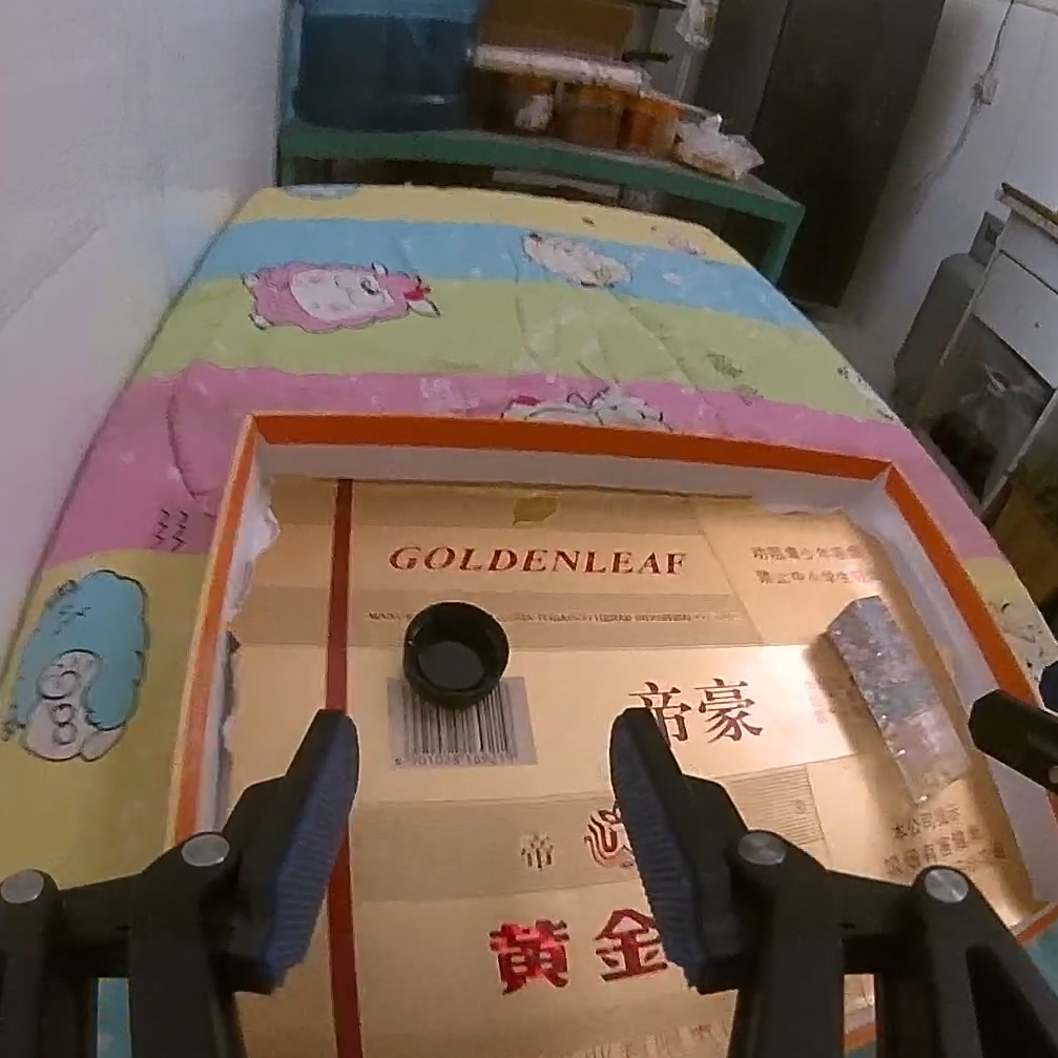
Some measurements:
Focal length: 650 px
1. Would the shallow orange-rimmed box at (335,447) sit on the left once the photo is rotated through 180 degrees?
No.
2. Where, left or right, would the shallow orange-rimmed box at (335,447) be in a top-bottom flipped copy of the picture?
Left.
